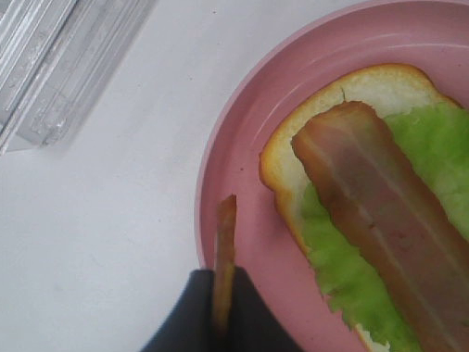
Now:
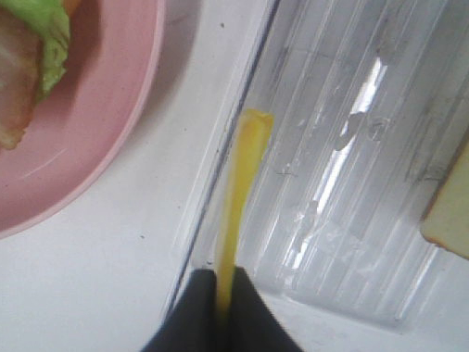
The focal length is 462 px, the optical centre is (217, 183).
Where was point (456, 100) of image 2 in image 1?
out of view
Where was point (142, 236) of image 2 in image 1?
out of view
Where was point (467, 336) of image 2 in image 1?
out of view
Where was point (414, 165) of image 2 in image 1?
out of view
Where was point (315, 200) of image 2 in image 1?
out of view
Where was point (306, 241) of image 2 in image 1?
out of view
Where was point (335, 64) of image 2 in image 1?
out of view
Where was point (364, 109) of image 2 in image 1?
out of view
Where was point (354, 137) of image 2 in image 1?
out of view
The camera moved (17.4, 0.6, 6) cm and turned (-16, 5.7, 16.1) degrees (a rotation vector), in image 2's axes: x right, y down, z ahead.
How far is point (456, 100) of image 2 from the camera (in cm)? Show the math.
Same point in image 1: out of view, so can't triangulate
Estimated depth ≈ 19.6 cm
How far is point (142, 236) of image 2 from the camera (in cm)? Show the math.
Same point in image 1: out of view, so can't triangulate
Estimated depth ≈ 21.9 cm
